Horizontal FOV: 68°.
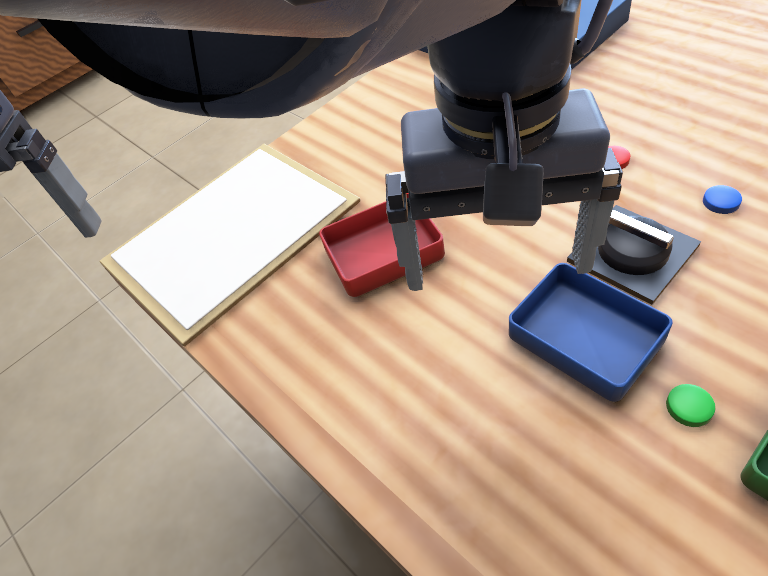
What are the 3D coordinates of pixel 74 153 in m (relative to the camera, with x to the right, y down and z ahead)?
(-1.276, -0.554, 2.347)

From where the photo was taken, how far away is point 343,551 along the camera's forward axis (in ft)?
3.98

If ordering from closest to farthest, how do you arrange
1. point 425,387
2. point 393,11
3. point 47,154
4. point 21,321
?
1. point 393,11
2. point 47,154
3. point 425,387
4. point 21,321

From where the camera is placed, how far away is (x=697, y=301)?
603 millimetres

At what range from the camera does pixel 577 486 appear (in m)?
0.51

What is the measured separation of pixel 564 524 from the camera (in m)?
0.49

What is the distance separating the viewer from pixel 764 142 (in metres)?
0.73

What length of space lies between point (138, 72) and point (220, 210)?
2.435 ft

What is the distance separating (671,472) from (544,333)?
175 mm

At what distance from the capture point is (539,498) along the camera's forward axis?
1.661 ft

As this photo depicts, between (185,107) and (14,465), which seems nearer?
(185,107)

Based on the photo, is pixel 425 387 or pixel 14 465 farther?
pixel 14 465

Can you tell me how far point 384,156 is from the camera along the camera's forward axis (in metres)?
0.84

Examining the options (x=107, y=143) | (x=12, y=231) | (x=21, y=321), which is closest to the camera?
(x=21, y=321)

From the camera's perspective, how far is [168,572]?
1.25 m

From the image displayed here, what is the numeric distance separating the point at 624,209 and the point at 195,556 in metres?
1.14

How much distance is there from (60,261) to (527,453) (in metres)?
1.89

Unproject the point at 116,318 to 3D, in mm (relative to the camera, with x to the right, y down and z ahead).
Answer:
(-816, 93, 1737)

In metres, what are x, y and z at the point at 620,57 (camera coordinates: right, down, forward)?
(0.371, -0.361, 0.892)

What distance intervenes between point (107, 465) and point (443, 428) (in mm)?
1192

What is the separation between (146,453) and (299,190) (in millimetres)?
969

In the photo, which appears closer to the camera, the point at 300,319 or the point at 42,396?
the point at 300,319

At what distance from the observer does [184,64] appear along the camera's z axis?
0.282ft
